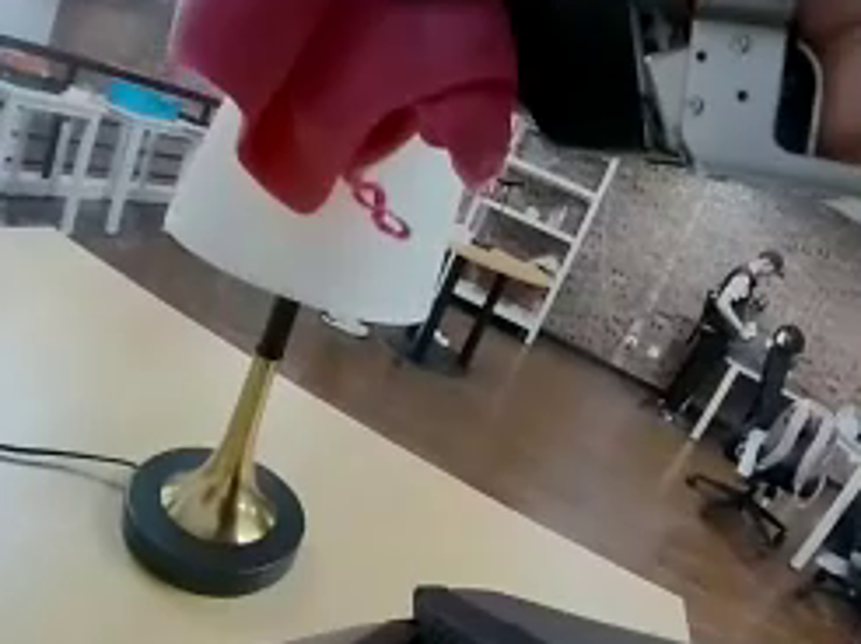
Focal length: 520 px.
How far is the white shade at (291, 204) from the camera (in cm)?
25.5
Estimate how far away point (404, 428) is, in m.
2.366
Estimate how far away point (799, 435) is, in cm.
237.4
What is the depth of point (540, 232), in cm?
440.4
